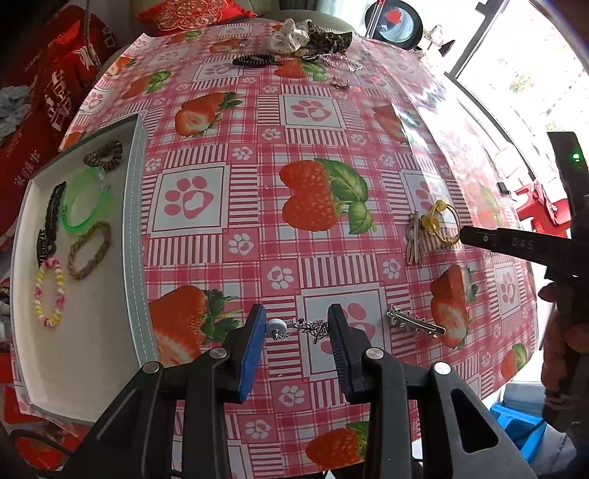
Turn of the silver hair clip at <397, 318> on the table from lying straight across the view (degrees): 24
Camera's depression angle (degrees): 69
